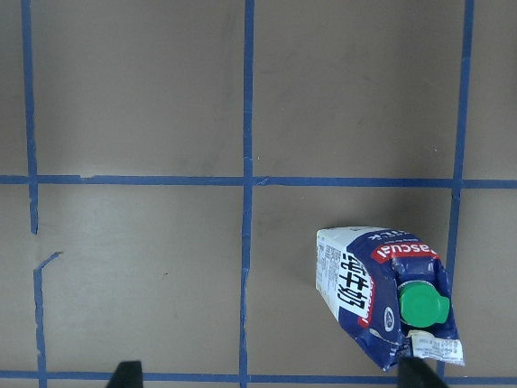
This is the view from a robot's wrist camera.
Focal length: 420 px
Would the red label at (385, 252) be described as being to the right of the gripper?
yes

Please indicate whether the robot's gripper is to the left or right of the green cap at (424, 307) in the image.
left

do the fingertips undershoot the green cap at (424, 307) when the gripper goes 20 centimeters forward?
no

